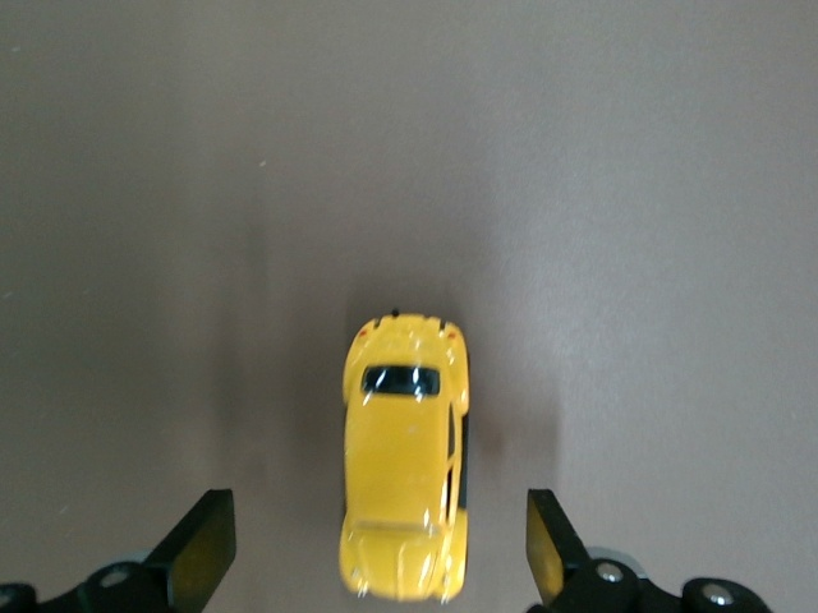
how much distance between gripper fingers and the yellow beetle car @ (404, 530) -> approx 1.3 cm
